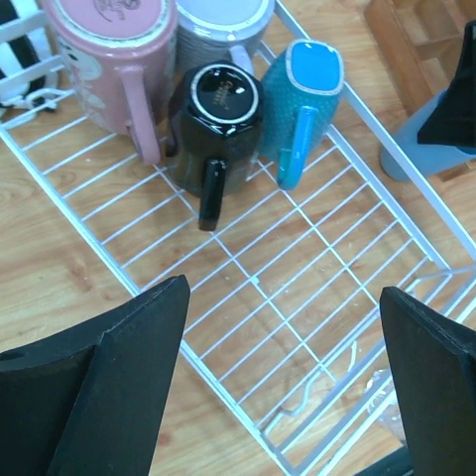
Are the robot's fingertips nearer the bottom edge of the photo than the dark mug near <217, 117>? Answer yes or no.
Yes
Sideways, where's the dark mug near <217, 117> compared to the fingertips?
4.9 centimetres left
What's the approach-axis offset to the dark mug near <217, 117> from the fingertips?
Around 15.4 centimetres
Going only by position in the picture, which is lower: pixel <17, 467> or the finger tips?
Pixel <17, 467>
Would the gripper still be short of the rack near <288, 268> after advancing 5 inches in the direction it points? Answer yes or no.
Yes
